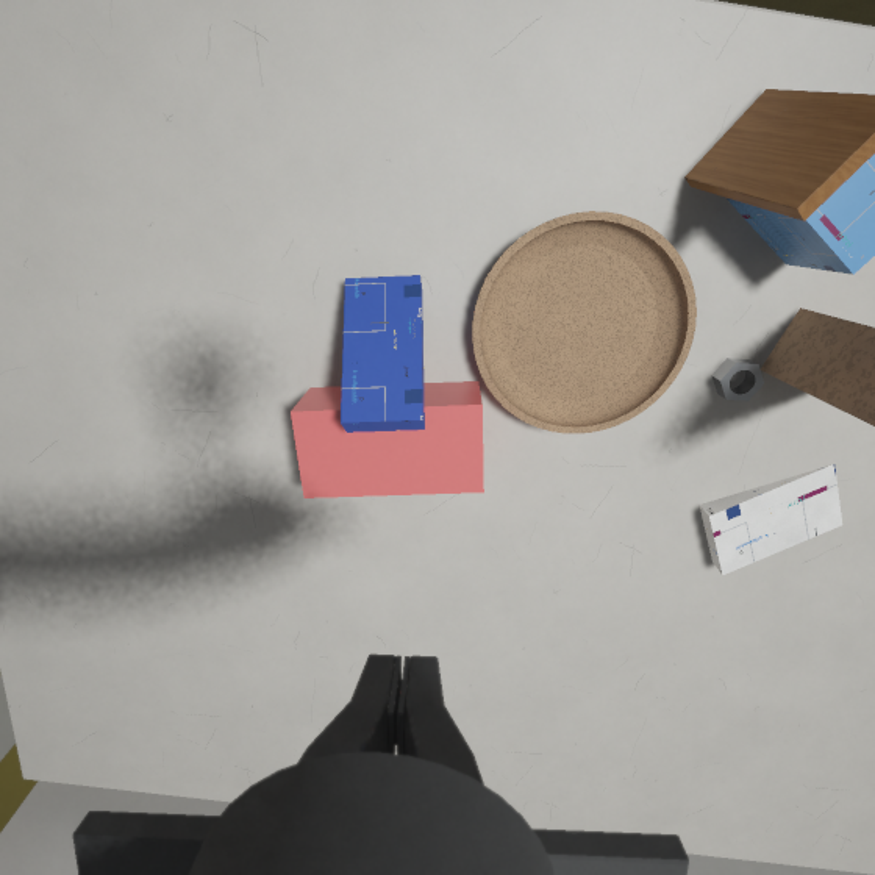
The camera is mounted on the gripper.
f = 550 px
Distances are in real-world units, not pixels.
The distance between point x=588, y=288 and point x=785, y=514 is 230 millimeters.
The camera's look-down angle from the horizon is 68°.
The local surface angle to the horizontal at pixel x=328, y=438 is 0°.
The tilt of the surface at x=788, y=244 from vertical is 0°.
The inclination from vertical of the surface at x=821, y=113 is 18°.
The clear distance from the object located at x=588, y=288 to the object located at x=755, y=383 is 30 millimeters.
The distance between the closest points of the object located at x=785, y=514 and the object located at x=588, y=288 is 100 millimeters.
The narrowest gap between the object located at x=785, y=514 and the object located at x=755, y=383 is 77 millimeters.
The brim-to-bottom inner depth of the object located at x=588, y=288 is 15 millimeters.
